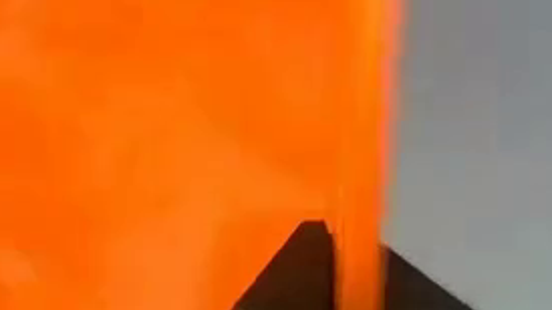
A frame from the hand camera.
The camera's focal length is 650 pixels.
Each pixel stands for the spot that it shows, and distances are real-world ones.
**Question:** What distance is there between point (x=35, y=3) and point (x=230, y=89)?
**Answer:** 7.0 centimeters

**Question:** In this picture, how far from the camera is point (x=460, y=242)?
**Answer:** 22.4 centimeters

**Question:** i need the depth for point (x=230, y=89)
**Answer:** 18.1 centimeters

